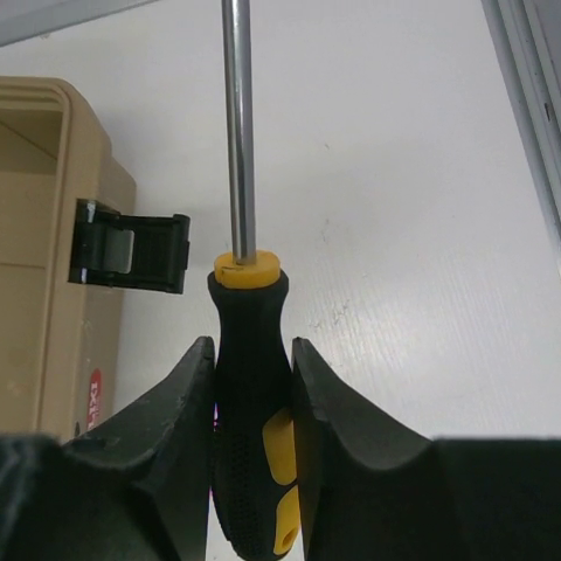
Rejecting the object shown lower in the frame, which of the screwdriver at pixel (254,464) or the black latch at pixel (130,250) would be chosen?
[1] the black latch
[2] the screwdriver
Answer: 1
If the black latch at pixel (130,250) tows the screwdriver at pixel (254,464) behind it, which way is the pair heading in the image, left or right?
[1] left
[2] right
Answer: 1
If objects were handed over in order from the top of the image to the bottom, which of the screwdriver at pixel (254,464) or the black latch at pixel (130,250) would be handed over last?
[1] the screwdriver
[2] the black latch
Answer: 1
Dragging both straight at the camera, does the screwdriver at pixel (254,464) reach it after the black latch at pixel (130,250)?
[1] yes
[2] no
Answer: 2
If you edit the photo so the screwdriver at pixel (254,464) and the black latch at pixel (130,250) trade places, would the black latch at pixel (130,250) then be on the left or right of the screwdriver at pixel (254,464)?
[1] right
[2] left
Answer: 1
